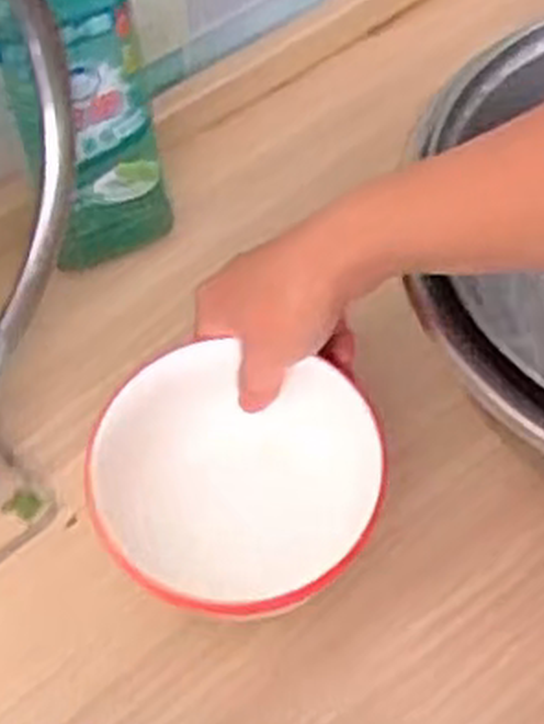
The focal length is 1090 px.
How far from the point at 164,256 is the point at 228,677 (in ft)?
0.763

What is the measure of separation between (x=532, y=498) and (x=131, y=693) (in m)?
0.208

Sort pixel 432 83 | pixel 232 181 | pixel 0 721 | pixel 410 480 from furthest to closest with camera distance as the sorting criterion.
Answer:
1. pixel 432 83
2. pixel 232 181
3. pixel 410 480
4. pixel 0 721

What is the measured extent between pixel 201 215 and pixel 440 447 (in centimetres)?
18.7

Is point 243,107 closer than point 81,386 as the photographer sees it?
No

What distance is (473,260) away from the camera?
1.276 ft

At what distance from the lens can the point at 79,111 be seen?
515mm

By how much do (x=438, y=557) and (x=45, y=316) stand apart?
0.794 ft

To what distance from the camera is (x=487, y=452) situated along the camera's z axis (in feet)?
1.751

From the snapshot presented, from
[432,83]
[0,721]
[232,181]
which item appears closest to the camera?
[0,721]

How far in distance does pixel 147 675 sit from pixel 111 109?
0.264 metres

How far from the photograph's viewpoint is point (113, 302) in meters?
0.585

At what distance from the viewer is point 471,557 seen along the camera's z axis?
50.0cm

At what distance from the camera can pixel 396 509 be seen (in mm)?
512

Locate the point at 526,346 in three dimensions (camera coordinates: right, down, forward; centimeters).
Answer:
(11.3, -0.7, 48.8)

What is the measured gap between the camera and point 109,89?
20.21 inches

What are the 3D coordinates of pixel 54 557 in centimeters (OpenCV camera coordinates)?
(-10.0, 9.0, 49.7)

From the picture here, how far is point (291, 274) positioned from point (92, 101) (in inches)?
5.80

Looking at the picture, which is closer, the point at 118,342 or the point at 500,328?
the point at 500,328

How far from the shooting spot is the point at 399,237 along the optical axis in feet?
1.300

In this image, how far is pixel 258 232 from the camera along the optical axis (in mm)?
621

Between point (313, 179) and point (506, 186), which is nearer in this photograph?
point (506, 186)

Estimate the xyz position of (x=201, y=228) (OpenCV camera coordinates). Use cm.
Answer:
(-3.9, -7.4, 60.3)
